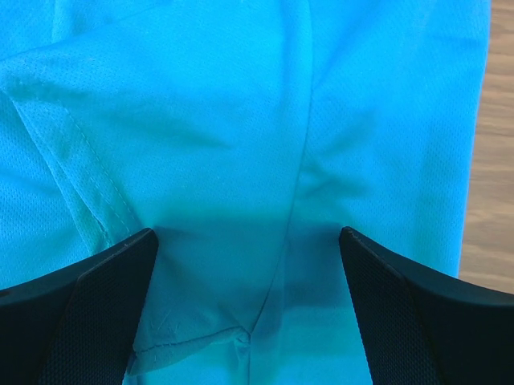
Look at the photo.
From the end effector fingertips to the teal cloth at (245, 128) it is 5.0cm.
